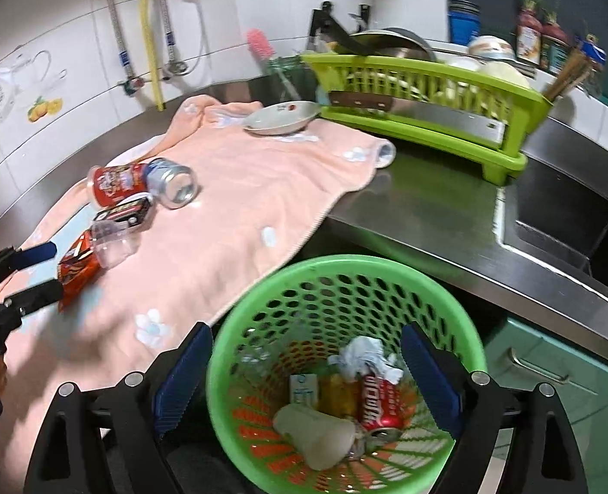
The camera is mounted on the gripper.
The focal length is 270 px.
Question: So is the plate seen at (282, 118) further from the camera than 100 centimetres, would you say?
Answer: no

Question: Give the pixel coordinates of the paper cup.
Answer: (318, 435)

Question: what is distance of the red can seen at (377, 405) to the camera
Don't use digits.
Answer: thirty-one centimetres

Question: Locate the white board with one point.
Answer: no white board visible

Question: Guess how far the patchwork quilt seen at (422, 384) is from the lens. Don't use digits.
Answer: not found

